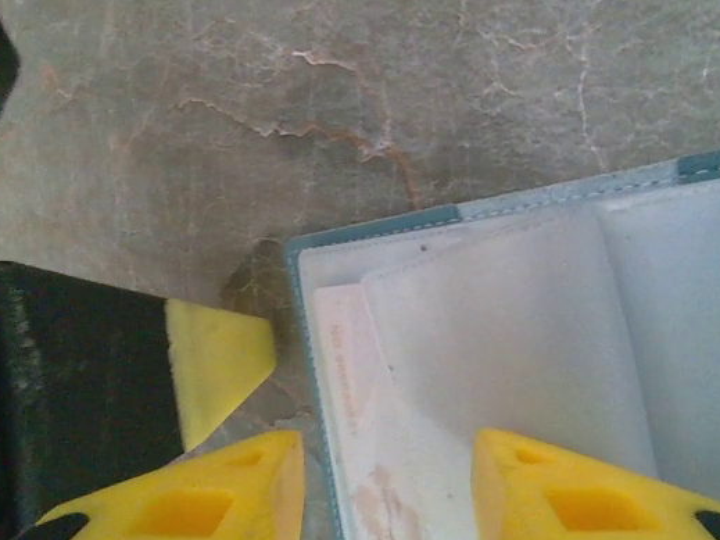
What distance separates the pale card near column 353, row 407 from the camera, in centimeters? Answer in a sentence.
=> Relative to the camera, the pale card near column 353, row 407 sits at a depth of 13.8 cm.
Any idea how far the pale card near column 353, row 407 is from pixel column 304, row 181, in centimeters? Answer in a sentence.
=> The straight-line distance between the pale card near column 353, row 407 and pixel column 304, row 181 is 6.2 cm.
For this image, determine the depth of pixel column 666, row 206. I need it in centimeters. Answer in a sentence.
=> In this image, the depth of pixel column 666, row 206 is roughly 8.7 cm.
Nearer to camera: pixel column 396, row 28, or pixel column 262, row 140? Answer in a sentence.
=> Comparing how far pixel column 396, row 28 and pixel column 262, row 140 are from the camera, the nearer is pixel column 396, row 28.
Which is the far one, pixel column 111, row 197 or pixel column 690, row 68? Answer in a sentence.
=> In this photo, of pixel column 111, row 197 and pixel column 690, row 68, the more distant one is pixel column 111, row 197.
